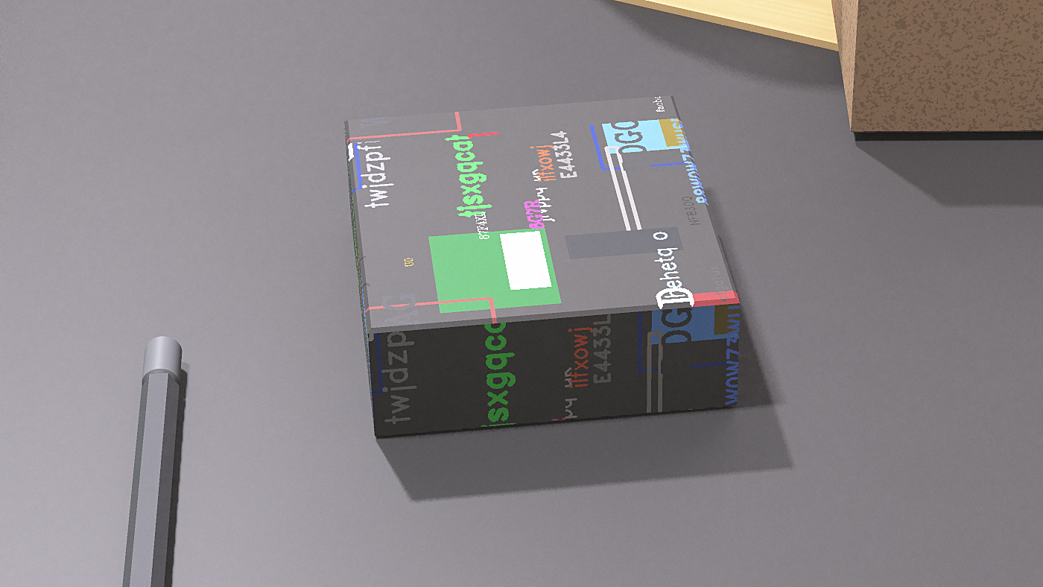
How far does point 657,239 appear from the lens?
535 millimetres

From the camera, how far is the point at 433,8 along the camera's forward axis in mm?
678

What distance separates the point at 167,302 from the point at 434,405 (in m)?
0.08

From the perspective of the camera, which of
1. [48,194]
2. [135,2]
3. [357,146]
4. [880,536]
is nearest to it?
[880,536]

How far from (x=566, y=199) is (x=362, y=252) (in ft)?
0.15

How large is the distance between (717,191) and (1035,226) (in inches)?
2.86

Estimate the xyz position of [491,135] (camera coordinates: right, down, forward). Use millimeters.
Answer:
(-7, -35, 571)

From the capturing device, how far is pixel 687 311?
51.7cm

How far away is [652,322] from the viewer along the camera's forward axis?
1.697 ft

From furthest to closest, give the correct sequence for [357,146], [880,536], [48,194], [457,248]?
[48,194] > [357,146] > [457,248] > [880,536]

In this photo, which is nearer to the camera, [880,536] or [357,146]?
[880,536]

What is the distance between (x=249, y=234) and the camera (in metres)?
0.59

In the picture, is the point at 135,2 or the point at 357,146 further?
the point at 135,2

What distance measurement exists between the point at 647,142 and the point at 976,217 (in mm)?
80

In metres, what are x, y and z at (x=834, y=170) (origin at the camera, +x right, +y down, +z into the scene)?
(0.073, -0.029, 0.607)

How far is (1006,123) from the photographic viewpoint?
0.61m

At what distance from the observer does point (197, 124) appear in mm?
631

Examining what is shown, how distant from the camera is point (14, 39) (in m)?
0.67

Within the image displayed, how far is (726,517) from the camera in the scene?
1.649 ft

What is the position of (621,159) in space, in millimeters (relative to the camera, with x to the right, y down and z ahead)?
(22, -29, 562)

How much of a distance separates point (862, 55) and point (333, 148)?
12.7 centimetres

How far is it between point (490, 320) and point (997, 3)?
15.9cm

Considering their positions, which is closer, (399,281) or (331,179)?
(399,281)
